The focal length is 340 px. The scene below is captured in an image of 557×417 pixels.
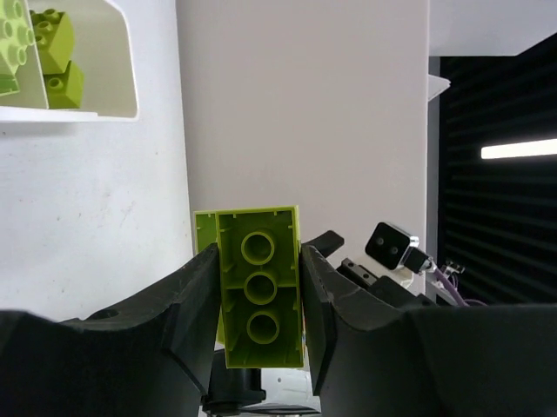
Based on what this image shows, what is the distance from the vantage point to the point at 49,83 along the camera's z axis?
0.250 meters

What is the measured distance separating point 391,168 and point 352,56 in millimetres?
262

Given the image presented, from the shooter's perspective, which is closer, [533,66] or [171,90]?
[171,90]

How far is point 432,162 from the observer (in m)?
3.904

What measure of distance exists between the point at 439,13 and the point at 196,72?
29.74 inches

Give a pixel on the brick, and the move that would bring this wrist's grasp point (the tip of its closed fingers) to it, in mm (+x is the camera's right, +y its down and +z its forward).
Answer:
[258,304], offset (-3, 22, -8)

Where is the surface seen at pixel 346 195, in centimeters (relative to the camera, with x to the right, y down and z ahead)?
(15.3, -4.2, 78.4)

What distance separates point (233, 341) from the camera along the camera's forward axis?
140 millimetres

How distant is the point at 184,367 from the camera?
0.081 meters

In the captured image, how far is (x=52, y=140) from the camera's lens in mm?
286

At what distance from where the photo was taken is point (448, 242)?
389.2 cm

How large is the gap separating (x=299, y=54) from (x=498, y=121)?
9.934 ft

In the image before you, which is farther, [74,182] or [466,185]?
[466,185]

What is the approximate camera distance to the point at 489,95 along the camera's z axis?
10.236 ft

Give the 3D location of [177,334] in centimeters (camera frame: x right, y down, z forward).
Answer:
(-2.3, 2.7, 7.6)

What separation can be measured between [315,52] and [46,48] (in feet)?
1.982

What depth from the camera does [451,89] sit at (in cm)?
365.1

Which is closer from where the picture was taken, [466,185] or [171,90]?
[171,90]
